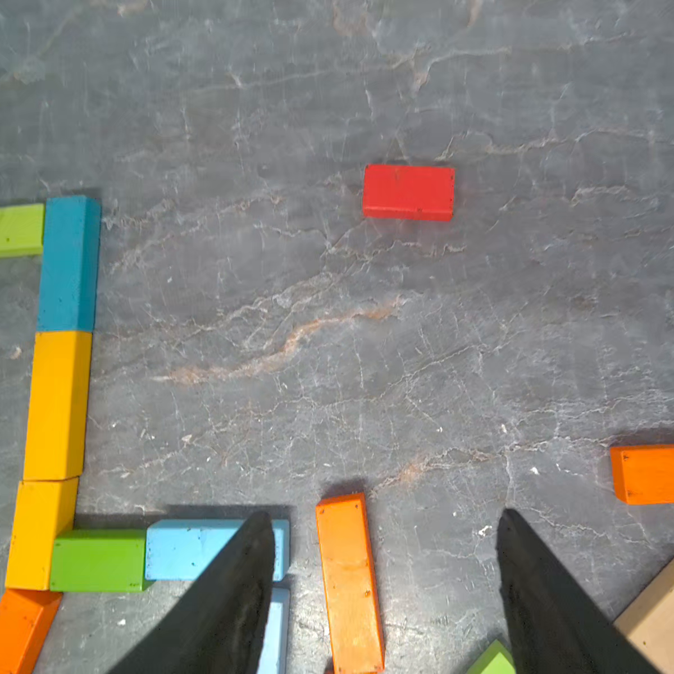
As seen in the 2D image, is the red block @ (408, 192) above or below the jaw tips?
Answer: above
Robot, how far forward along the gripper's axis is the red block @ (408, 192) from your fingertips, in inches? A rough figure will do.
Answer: 8 inches
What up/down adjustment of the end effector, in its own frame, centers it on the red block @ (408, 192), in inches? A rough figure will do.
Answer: up 2 inches
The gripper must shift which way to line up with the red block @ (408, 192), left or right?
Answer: right
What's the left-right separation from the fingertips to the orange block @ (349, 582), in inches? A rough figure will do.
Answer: left 1 inch
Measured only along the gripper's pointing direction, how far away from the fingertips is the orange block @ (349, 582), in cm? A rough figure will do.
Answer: 8 centimetres
